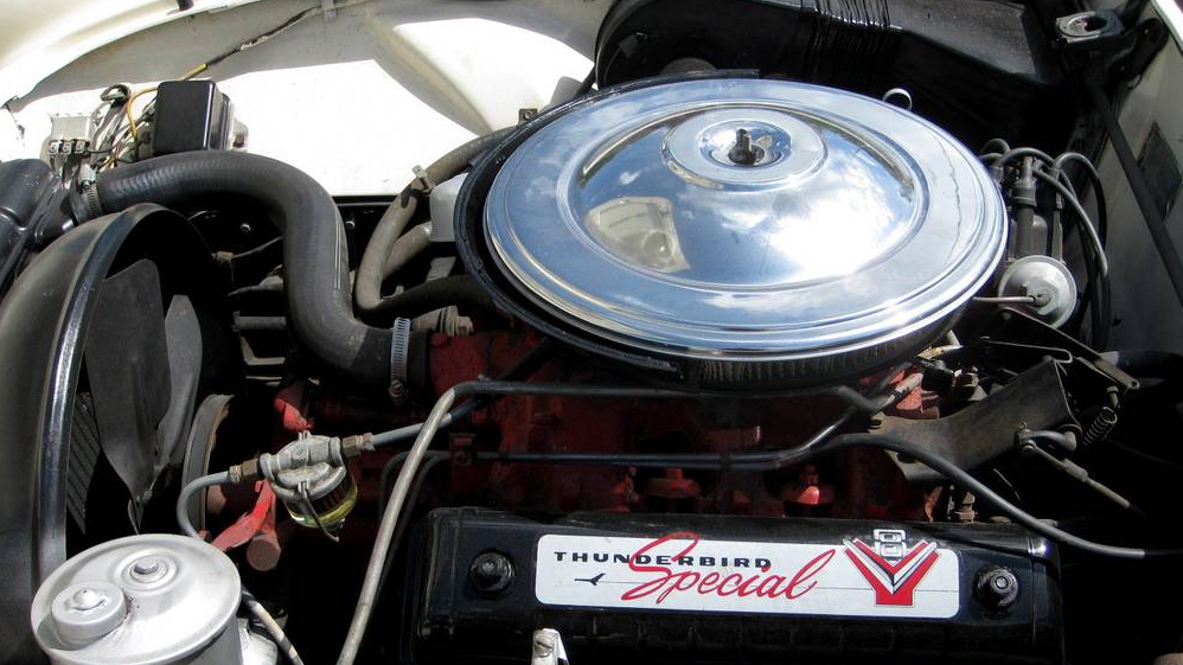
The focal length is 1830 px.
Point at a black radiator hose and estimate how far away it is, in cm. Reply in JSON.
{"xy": [294, 228], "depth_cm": 164.7}
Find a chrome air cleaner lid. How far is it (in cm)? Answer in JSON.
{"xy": [742, 219], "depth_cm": 136.4}
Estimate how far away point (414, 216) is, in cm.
176.6
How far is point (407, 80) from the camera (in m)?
1.966
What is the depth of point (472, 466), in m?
1.475
